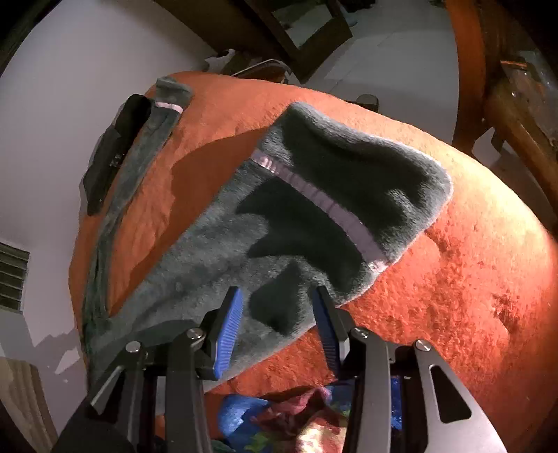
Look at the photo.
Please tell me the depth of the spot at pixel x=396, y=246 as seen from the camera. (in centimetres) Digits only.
12.6
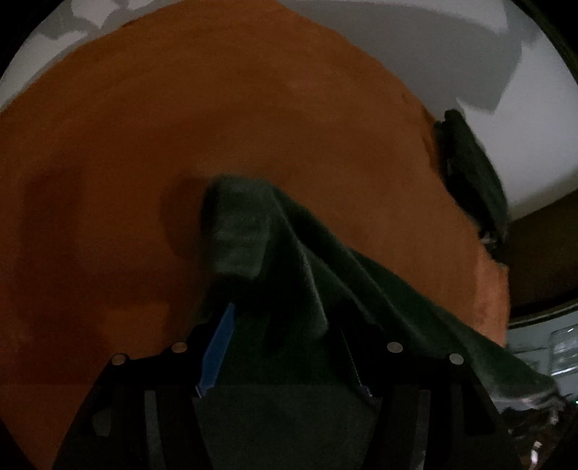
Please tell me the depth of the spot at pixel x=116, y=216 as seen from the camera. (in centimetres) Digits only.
12.4
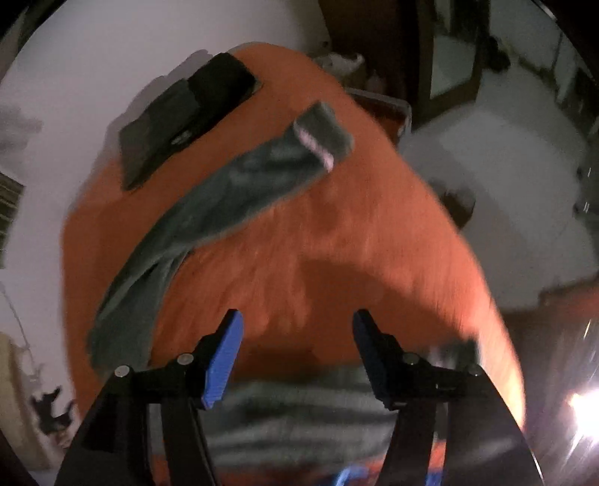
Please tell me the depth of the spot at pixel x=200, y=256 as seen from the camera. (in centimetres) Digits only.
42.7
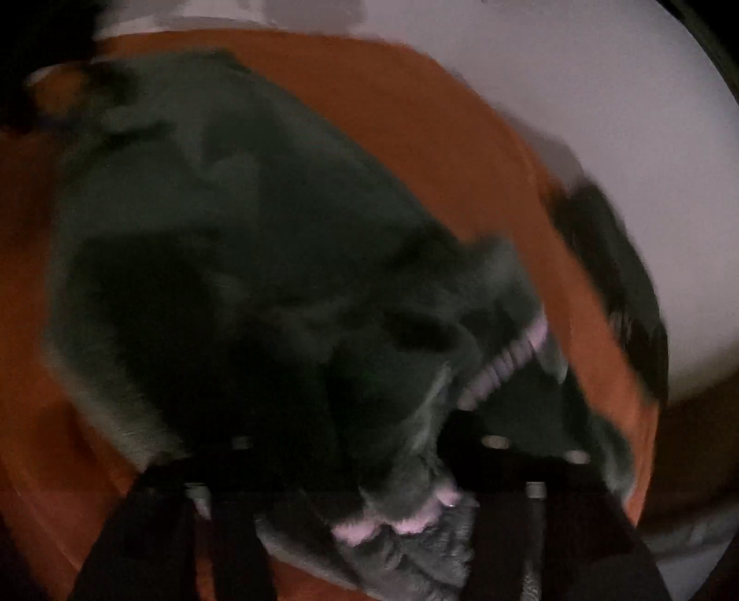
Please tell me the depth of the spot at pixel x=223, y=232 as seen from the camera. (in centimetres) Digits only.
14.1
